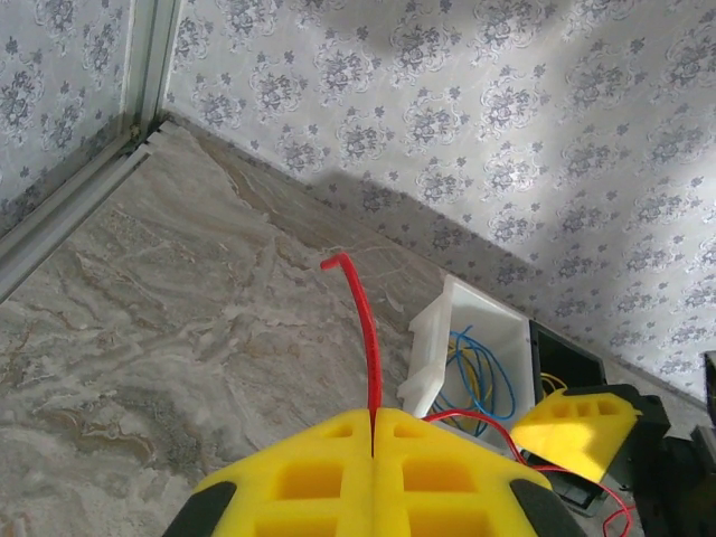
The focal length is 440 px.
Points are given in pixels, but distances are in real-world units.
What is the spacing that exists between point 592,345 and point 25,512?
0.746 m

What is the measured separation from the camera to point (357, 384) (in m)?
0.460

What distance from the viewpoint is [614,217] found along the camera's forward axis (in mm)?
551

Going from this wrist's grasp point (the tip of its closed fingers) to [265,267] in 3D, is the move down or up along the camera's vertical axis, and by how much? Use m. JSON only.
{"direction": "up", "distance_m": 0.036}

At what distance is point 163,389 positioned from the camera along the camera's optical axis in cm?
36.7

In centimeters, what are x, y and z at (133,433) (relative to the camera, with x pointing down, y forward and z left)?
(12.8, 33.9, 17.9)

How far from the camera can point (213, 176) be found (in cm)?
53.0

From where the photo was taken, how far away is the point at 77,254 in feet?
1.305

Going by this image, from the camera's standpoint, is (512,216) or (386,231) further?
(386,231)

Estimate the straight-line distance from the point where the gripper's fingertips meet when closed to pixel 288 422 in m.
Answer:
0.335

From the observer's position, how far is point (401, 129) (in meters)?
0.521

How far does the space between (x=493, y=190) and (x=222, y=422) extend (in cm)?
41.0

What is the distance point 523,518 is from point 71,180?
546 mm

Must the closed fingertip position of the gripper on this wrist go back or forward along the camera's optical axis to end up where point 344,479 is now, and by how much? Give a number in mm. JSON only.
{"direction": "back", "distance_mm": 28}

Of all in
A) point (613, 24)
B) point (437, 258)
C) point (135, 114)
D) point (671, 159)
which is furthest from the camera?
point (437, 258)

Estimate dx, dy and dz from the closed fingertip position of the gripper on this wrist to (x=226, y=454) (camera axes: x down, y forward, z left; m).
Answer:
(0.119, 0.269, 0.115)

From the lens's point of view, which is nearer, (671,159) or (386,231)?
(671,159)

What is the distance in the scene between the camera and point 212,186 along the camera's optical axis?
519 mm

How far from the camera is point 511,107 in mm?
479

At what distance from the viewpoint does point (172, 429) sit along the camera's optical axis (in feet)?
1.162

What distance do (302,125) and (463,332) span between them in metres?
0.319

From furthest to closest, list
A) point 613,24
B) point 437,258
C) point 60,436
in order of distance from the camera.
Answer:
point 437,258 > point 613,24 > point 60,436

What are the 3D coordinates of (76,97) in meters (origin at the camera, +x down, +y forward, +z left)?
(-0.168, 0.427, 0.282)

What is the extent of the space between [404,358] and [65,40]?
1.465ft

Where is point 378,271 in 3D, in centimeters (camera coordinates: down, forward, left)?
(0.3, 57.1, -2.0)

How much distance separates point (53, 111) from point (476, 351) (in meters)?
0.493
